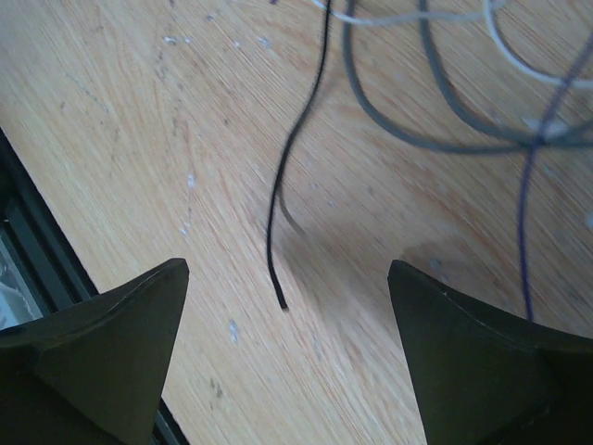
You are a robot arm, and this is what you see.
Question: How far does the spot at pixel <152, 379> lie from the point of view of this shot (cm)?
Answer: about 11.4 centimetres

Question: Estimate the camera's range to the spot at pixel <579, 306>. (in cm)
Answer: about 12.8 centimetres

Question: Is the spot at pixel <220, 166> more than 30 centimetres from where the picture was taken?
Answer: no

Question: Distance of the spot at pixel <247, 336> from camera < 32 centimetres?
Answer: yes

